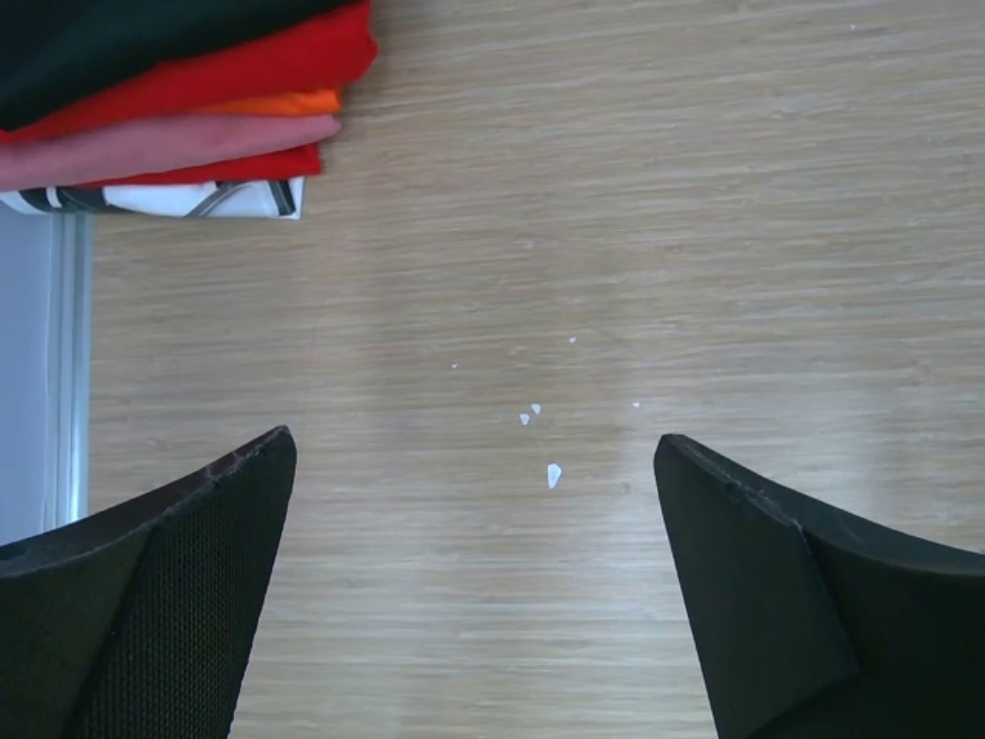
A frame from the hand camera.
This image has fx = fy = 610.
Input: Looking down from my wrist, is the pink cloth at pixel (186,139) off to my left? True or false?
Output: true
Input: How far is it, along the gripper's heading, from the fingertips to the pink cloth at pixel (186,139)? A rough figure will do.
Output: 0.28 metres
